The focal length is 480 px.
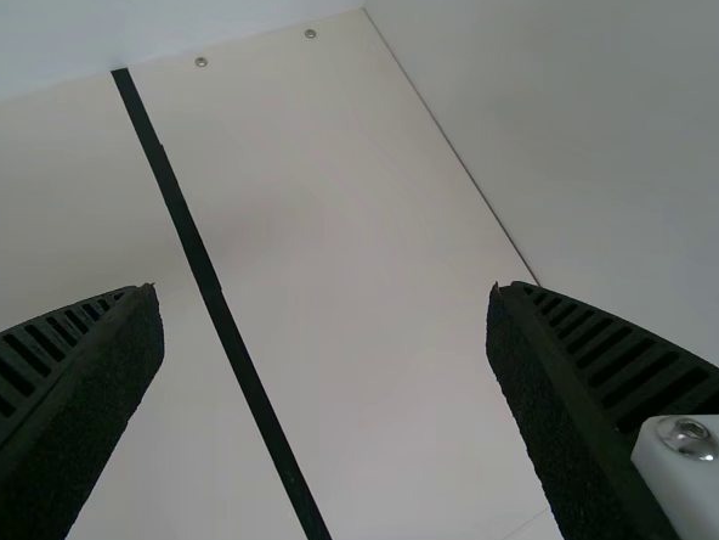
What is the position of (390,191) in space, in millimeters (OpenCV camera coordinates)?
(34, -87, 528)

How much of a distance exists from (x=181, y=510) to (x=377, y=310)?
242mm

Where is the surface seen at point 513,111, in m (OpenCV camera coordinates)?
(0.145, -0.150, 0.448)

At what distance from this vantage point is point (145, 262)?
1.507ft

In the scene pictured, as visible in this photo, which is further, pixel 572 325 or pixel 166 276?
pixel 166 276

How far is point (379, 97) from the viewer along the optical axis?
0.57 meters

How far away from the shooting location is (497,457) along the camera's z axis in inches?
17.33

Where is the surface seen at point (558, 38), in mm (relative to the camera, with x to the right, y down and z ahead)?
(157, -183, 372)

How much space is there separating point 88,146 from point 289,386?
12.93 inches

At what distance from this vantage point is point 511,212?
0.51 m

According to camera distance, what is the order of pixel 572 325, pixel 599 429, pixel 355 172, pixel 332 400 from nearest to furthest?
pixel 599 429, pixel 572 325, pixel 332 400, pixel 355 172

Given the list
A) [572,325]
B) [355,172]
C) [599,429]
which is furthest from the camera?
[355,172]

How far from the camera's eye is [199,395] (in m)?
0.42

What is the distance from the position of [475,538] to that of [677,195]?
0.32 meters

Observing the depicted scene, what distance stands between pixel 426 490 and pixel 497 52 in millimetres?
402

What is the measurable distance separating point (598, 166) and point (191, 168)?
0.39 m

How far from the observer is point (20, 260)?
0.44 meters

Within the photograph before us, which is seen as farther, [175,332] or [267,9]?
[267,9]

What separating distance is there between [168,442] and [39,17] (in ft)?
1.36

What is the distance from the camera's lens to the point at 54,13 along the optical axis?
0.45 m

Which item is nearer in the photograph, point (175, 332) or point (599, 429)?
point (599, 429)

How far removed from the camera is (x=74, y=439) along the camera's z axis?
7.7 cm

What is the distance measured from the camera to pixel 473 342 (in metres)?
0.48
